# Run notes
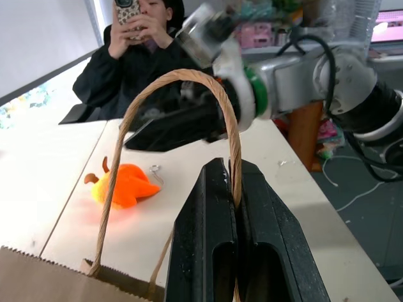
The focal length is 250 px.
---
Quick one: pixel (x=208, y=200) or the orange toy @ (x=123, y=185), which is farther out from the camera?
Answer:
the orange toy @ (x=123, y=185)
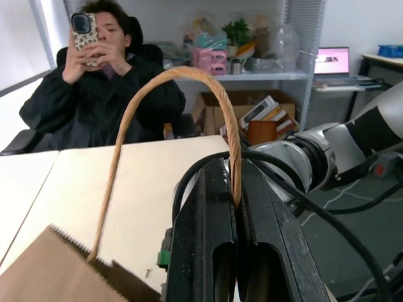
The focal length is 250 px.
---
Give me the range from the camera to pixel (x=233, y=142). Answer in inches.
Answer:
about 3.0 inches
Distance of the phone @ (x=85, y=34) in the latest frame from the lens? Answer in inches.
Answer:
about 31.1 inches
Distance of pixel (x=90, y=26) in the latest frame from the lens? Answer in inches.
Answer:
about 30.9 inches
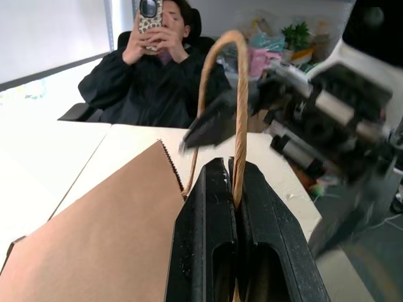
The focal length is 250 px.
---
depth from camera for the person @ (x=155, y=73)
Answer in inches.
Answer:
about 38.6 inches
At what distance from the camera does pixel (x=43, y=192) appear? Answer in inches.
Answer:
about 15.3 inches
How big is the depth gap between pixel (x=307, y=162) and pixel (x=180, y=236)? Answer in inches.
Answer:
about 3.2 inches
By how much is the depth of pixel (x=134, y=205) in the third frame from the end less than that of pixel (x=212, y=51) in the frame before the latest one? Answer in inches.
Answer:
40.8 inches
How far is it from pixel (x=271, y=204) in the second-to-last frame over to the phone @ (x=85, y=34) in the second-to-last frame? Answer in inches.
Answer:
about 35.6 inches
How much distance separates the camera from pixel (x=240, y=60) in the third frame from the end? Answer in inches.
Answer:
about 9.7 inches
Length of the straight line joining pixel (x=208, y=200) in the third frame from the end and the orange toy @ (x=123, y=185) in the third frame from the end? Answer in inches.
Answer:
about 12.5 inches
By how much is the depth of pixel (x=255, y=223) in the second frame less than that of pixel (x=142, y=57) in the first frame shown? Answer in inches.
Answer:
36.5 inches
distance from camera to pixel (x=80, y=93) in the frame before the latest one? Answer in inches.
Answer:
about 36.0 inches
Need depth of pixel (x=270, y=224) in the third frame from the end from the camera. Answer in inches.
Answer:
about 2.5 inches
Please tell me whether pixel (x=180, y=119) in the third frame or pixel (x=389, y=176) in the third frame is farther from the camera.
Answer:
pixel (x=180, y=119) in the third frame
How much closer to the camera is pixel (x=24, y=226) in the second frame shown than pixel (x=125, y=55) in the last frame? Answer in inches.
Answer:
19.2 inches
